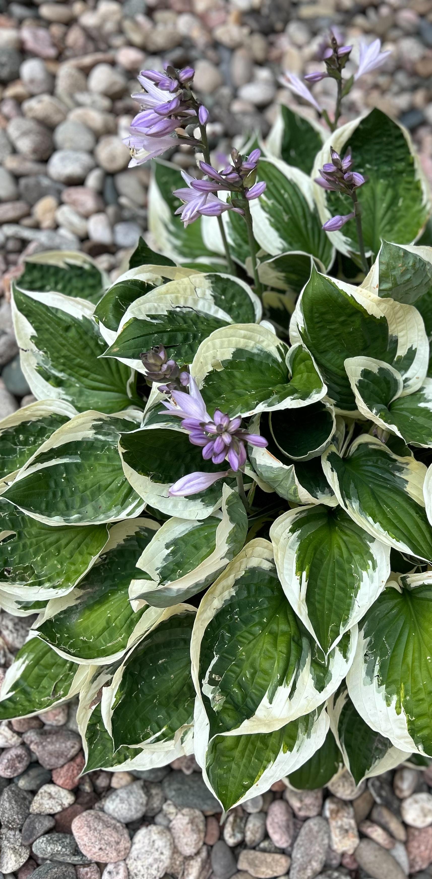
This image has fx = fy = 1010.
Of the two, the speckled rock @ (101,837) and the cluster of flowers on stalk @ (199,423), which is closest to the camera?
cluster of flowers on stalk

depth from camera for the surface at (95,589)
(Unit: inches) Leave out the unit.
26.8

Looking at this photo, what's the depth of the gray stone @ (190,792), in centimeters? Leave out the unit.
71.6

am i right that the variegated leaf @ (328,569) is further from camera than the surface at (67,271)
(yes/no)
no

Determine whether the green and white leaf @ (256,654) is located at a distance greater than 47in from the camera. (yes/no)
no

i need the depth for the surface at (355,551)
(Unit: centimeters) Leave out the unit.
63.5

